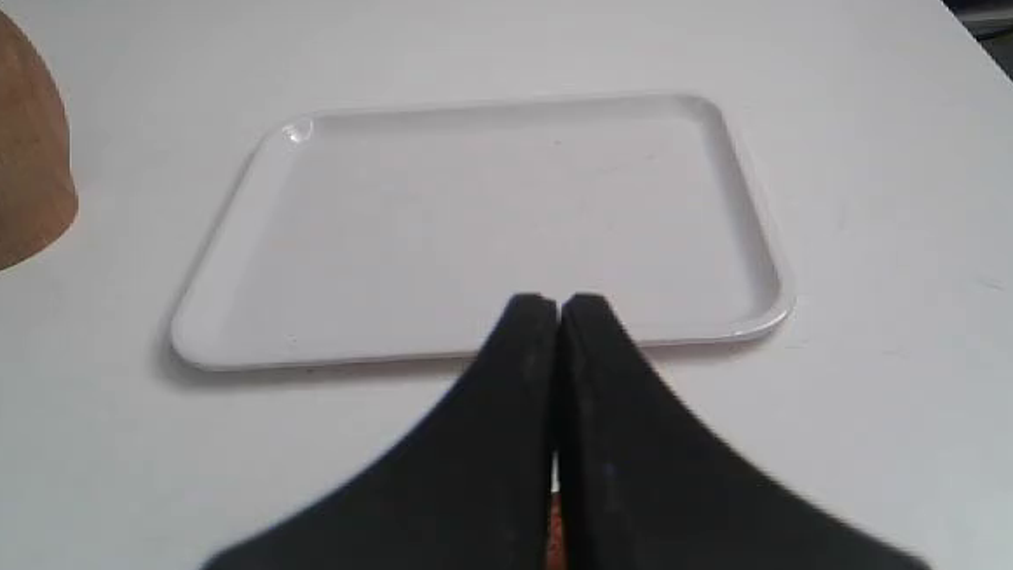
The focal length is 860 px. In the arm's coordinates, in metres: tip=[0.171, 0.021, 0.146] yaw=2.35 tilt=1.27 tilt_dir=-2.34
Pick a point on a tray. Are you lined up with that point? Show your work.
Tray: at (497, 215)
Where the gripper would land if lowered straight down: below the image
Error right in the image ≈ -0.034 m
Error up in the image ≈ 0.253 m
Image right, in the arm's axes = (cos(yaw), sin(yaw)) = (cos(2.35), sin(2.35)) = (-0.703, 0.711)
Image up, in the arm's axes = (-sin(yaw), cos(yaw)) = (-0.711, -0.703)
Move = error right × image right + error up × image up = -0.034 × (-0.703, 0.711) + 0.253 × (-0.711, -0.703) = (-0.156, -0.202) m
Goal = tip + move = (0.171, 0.021) + (-0.156, -0.202) = (0.015, -0.181) m
Distance to move = √((-0.156)² + (-0.202)²) = 0.255 m
Lined up (within 0.02 m)? 0.255 ≥ 0.02, so no
